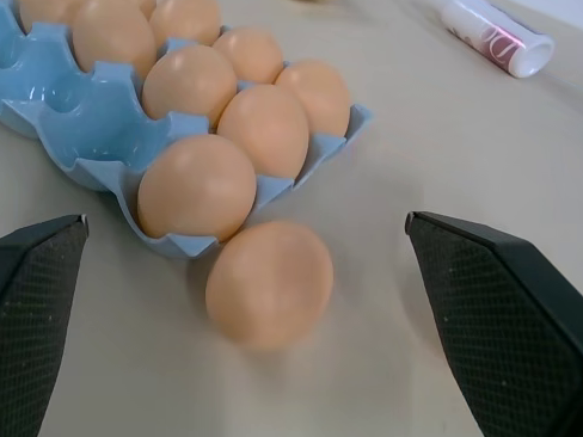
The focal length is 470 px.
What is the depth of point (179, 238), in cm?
15.9
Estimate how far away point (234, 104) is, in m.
0.209
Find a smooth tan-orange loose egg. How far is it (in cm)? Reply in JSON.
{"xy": [268, 282], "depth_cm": 14.5}
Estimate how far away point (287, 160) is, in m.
0.204
